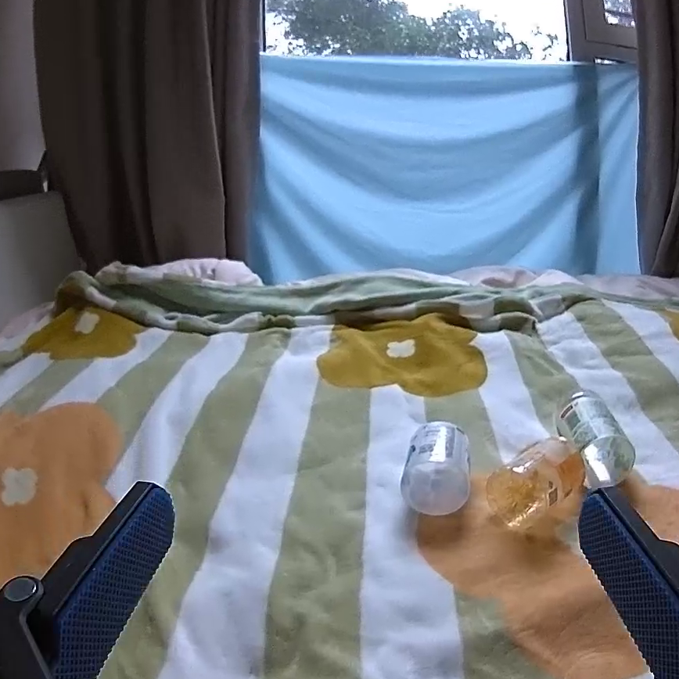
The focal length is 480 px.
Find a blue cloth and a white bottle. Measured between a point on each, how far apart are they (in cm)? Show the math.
Blue cloth: at (432, 164), depth ≈ 119.3 cm
White bottle: at (437, 465), depth ≈ 39.8 cm
Offset across the image ≈ 58.8 cm
Depth offset = 119.3 - 39.8 = 79.5 cm
Distance = √(offset across the image² + depth offset²) = √(58.8² + 79.5²) = 98.9 cm
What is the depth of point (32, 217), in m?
0.870
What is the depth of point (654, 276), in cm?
104.1
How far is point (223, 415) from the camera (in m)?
0.555
